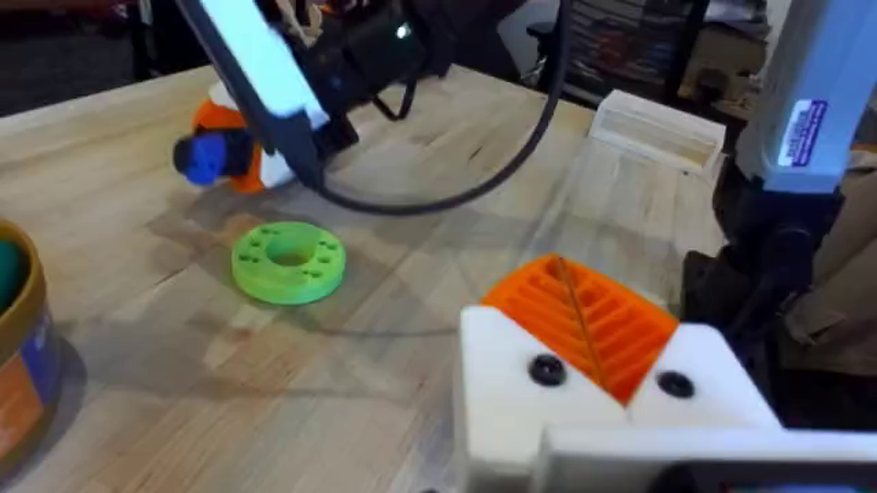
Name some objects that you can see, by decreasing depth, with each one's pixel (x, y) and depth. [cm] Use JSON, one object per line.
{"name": "green round disc", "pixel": [288, 263], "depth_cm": 42.2}
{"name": "orange and brown container", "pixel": [29, 345], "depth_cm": 24.0}

